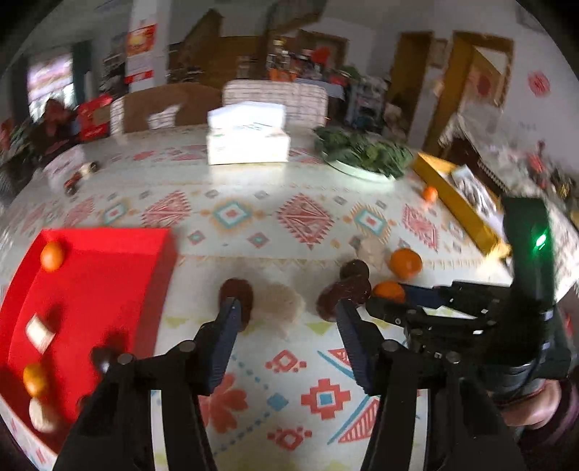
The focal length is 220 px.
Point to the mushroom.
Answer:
[276,303]

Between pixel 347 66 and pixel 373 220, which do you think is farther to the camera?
pixel 347 66

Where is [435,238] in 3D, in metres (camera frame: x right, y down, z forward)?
(0.224, -0.009, 0.287)

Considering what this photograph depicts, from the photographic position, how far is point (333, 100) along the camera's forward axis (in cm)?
268.5

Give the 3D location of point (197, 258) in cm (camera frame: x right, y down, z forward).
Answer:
(-9.4, 1.4, 21.5)

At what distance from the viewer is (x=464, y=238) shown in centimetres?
29.9

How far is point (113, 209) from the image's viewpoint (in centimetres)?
25.4

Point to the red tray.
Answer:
(89, 308)

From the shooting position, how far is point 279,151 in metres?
0.367

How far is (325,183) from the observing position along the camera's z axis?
0.352m

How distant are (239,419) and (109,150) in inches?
26.31

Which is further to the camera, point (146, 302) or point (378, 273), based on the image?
point (378, 273)

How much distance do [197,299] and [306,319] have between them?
9.8 cm

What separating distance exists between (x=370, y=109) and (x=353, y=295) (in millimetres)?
4103

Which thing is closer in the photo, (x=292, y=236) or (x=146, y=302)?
(x=146, y=302)

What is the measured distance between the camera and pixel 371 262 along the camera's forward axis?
236 millimetres

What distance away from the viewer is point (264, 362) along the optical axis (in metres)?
0.152

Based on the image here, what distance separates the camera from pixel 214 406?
0.121 meters

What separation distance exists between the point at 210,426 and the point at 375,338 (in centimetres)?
12.9
